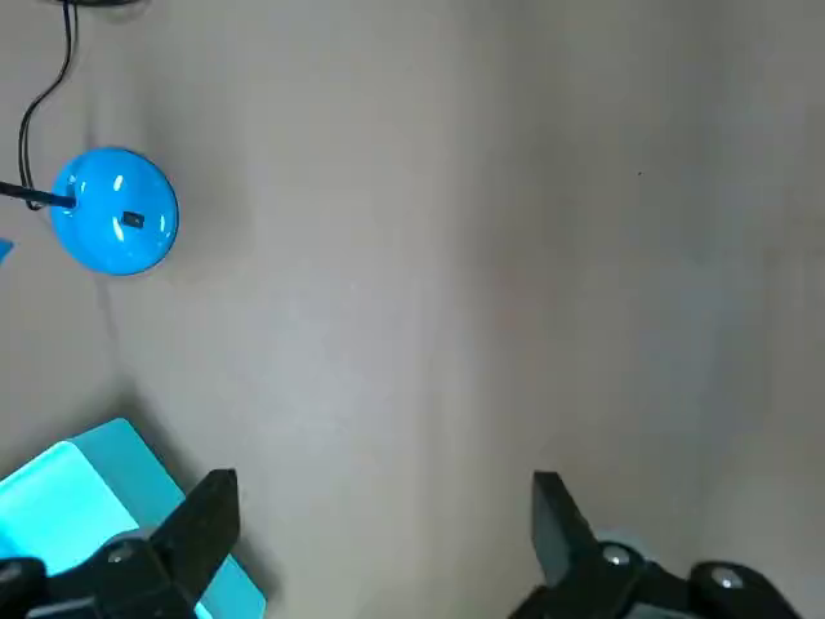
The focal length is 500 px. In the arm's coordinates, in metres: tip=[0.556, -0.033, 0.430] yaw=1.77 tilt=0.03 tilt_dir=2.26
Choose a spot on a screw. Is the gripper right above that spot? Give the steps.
Screw: pixel (726, 577)
Where the gripper would land: (405, 317)
Error right in the picture ≈ 0.063 m
Error up in the picture ≈ 0.011 m (measured parallel to the ground, though from here the point appears below the landing spot)
Picture right, in the arm's axes = (cos(yaw), sin(yaw)) = (cos(1.77), sin(1.77)) = (-0.198, 0.980)
Picture up, in the arm's axes = (-sin(yaw), cos(yaw)) = (-0.980, -0.198)
Move = error right × picture right + error up × picture up = 0.063 × (-0.198, 0.980) + 0.011 × (-0.980, -0.198) = (-0.023, 0.060) m
Goal = tip + move = (0.556, -0.033) + (-0.023, 0.060) = (0.533, 0.027) m
Distance to move = √((-0.023)² + 0.060²) = 0.064 m
Lined up (within 0.02 m)? 0.064 ≥ 0.02, so no
